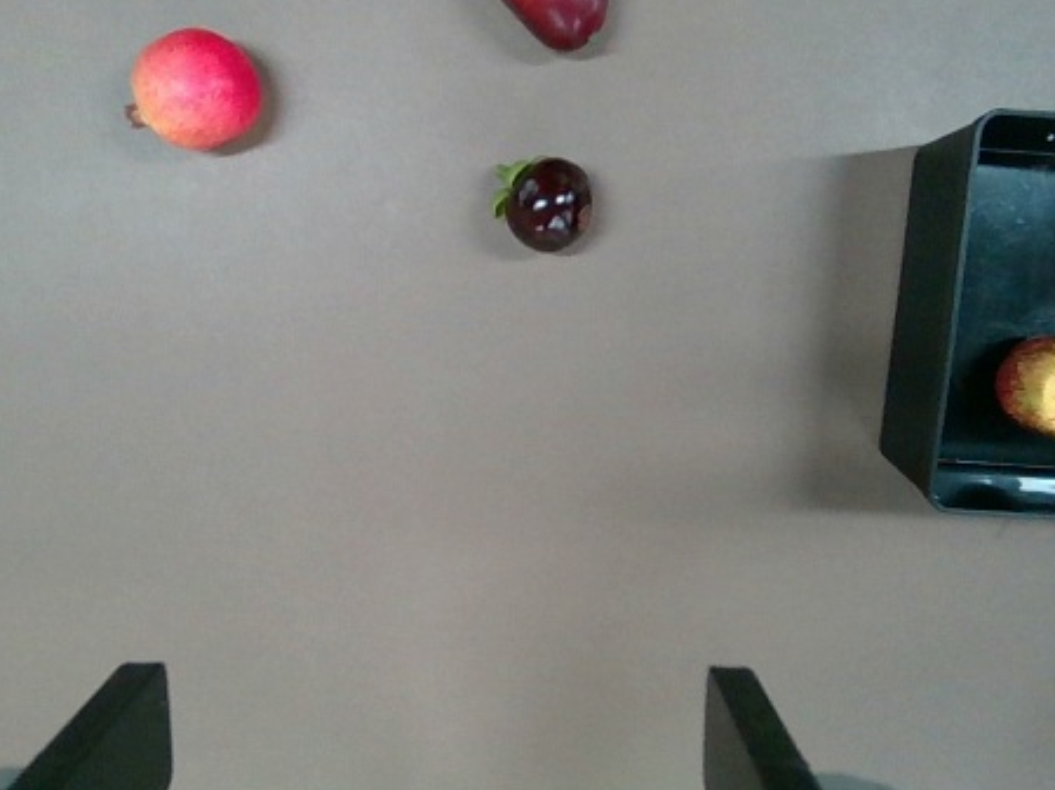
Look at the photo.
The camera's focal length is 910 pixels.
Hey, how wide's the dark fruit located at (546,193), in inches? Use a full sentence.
In reality, the dark fruit located at (546,193) is 2.4 in wide.
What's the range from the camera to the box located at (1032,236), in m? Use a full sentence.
The box located at (1032,236) sits 0.627 m from the camera.
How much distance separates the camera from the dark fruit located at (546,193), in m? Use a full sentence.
The camera sees the dark fruit located at (546,193) at a depth of 0.584 m.
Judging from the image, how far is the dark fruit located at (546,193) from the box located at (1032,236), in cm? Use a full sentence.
Taking depth into account, the dark fruit located at (546,193) and the box located at (1032,236) are 34.3 cm apart.
